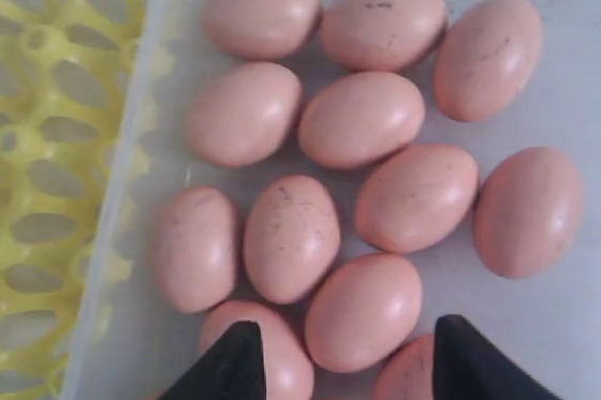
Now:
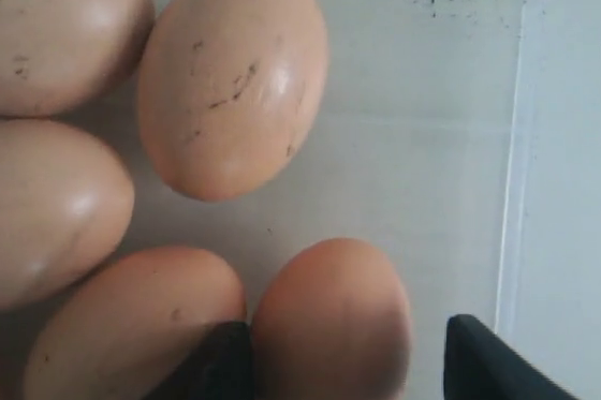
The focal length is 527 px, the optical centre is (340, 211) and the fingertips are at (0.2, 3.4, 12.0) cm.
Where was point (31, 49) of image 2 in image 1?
[397, 32]
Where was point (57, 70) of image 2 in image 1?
[402, 45]
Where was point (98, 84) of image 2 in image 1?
[417, 56]
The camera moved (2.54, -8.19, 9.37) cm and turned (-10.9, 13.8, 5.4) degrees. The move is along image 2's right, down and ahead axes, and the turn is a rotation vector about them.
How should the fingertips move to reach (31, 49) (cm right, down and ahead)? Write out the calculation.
Same point in image 1: (397, 32)
Lens distortion: small
Corrected for the turn = (397, 32) rotated by (10.9, -13.8, -5.4) degrees = (245, -90)
Shift in x = 245 - 31 = 214 px
Pixels from centre = 245 - 340 = -95 px
Depth = (focal length * move right - pixels from centre * move ahead) / shift = (527 * 2.54 - (-95) * 9.37) / 214 = (1338.58 - (-890.15)) / 214 = 2228.73 / 214 = 10.4 cm
Right of the camera = (x - centre x) * depth / focal length = (31 - 340) * 10.4 / 527 = -6.1 cm
Down from the camera = (y - centre y) * depth / focal length = (49 - 211) * 10.4 / 527 = -3.2 cm
Offset = (right, down, depth) - fingertips = (-6.1, -3.2, 10.4) - (0.2, 3.4, 12.0) = (-6.3, -6.6, -1.6) cm
Between the fingers? no
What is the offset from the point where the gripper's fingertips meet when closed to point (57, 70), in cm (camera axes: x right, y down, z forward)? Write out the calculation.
Same point in image 1: (402, 45)
Lens distortion: small
Corrected for the turn = (402, 45) rotated by (10.9, -13.8, -5.4) degrees = (252, -75)
Shift in x = 252 - 57 = 195 px
Pixels from centre = 252 - 340 = -88 px
Depth = (focal length * move right - pixels from centre * move ahead) / shift = (527 * 2.54 - (-88) * 9.37) / 195 = (1338.58 - (-824.56)) / 195 = 2163.14 / 195 = 11.1 cm
Right of the camera = (x - centre x) * depth / focal length = (57 - 340) * 11.1 / 527 = -6.0 cm
Down from the camera = (y - centre y) * depth / focal length = (70 - 211) * 11.1 / 527 = -3.0 cm
Offset = (right, down, depth) - fingertips = (-6.0, -3.0, 11.1) - (0.2, 3.4, 12.0) = (-6.2, -6.4, -0.9) cm
Between the fingers? no
